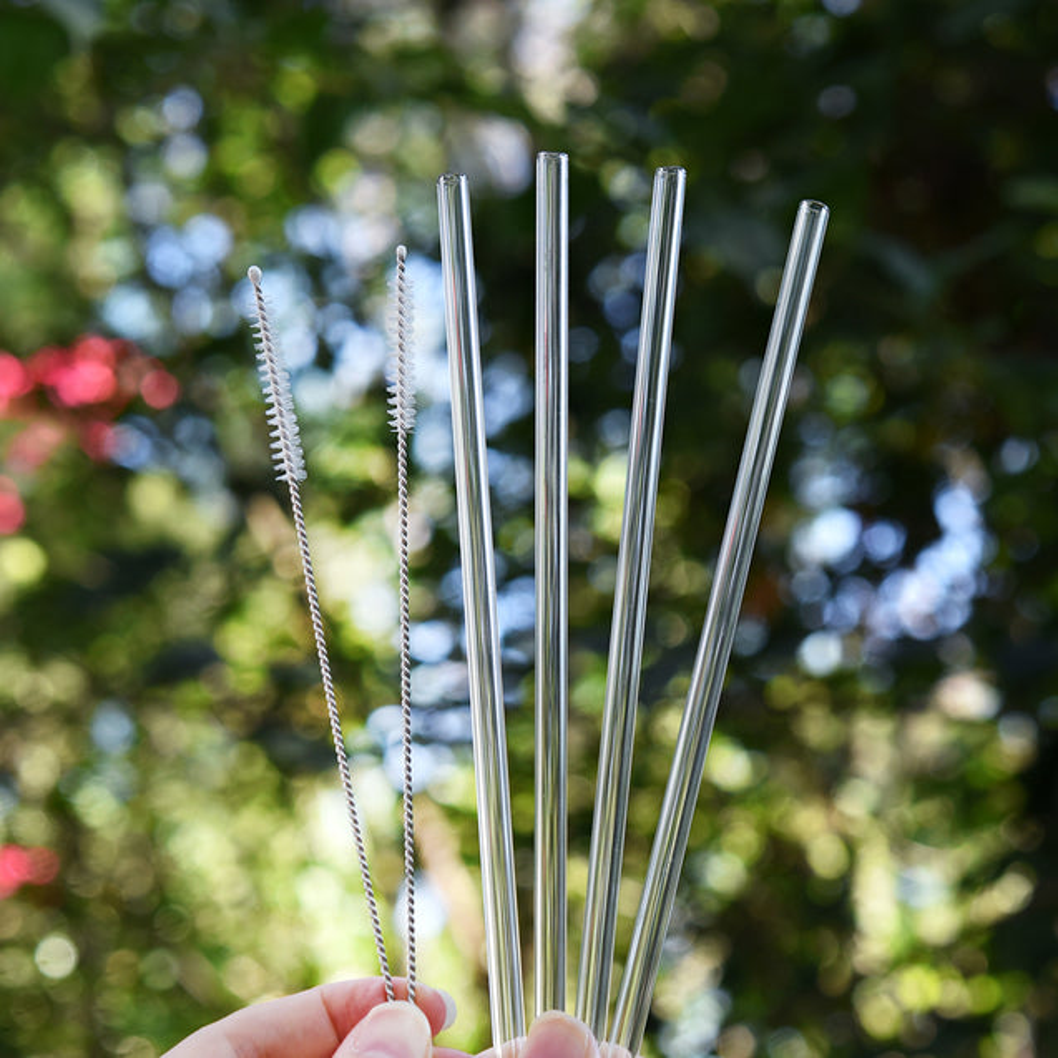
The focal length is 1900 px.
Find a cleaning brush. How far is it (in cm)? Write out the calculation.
Pixel: (402, 552)
Edge pixels: (402, 246), (409, 997)
Span in the image = √((409 - 402)² + (997 - 246)²) = 751 px
True span ≈ 16.4 cm
Distance = focal length · true span / span in the image = 1900 · 16.4 / 751 = 41.5 cm
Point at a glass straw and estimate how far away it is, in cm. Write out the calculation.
Pixel: (484, 613)
Edge pixels: (450, 175), (510, 1038)
Span in the image = √((510 - 450)² + (1038 - 175)²) = 865 px
True span ≈ 18.7 cm
Distance = focal length · true span / span in the image = 1900 · 18.7 / 865 = 41.1 cm
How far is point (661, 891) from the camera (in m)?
0.416
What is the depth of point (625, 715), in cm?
41.0
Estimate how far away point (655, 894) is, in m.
0.416
